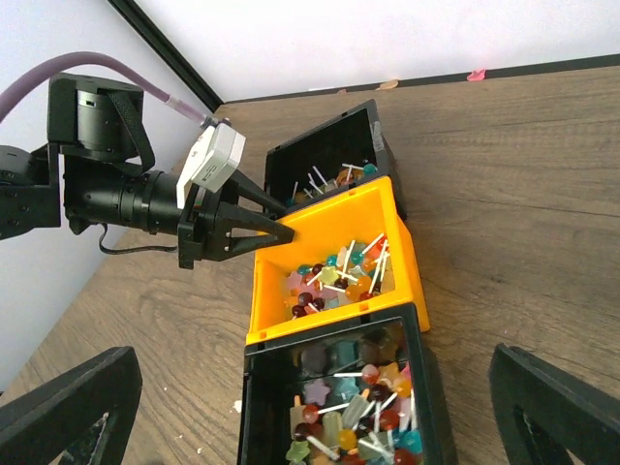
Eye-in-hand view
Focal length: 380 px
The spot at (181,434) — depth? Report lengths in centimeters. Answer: Roughly 39.4 cm
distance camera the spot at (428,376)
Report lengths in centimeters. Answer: Roughly 22.6 cm
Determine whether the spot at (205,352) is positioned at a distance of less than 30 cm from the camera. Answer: No
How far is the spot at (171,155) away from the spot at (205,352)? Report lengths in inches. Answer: Roughly 21.6 in
